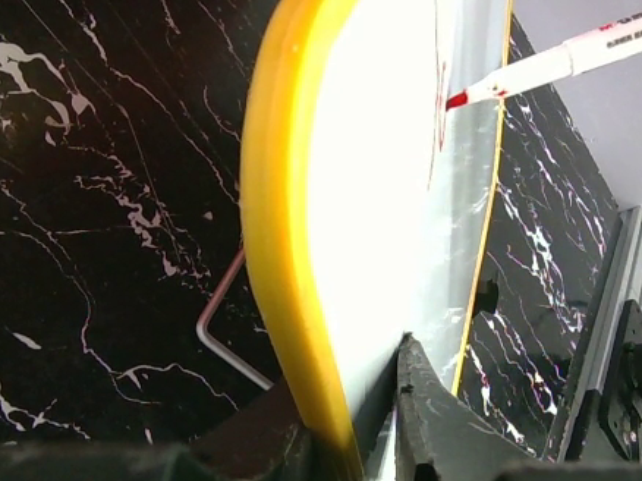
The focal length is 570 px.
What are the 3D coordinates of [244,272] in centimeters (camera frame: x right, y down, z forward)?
(-3.8, 1.6, 29.1)

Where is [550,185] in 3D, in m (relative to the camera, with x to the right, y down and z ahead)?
(0.239, -0.057, 0.584)

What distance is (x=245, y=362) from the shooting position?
27.2cm

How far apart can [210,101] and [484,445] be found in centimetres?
26.5

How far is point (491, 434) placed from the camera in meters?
0.091

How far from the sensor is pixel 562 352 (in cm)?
48.6

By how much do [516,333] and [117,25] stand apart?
0.347 m

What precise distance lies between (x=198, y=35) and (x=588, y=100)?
587 mm

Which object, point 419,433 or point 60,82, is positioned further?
point 60,82

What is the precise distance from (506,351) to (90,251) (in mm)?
310

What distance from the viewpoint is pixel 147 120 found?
283 millimetres

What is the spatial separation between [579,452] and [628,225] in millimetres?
411

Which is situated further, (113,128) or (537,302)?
(537,302)

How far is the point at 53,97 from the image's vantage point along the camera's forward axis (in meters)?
0.256

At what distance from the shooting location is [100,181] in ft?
0.843

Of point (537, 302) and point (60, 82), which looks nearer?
point (60, 82)

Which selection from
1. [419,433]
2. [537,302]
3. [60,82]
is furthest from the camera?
[537,302]

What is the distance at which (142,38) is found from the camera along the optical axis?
0.298 meters

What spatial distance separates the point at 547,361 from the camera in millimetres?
465

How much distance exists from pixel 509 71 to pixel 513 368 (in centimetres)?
32.0

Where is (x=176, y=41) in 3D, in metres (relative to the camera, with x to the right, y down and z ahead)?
(-0.075, -0.104, 0.313)

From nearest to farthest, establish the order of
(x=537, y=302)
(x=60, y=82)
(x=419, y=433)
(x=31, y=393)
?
(x=419, y=433) → (x=31, y=393) → (x=60, y=82) → (x=537, y=302)

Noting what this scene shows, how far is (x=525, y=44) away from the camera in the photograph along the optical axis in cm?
66.8
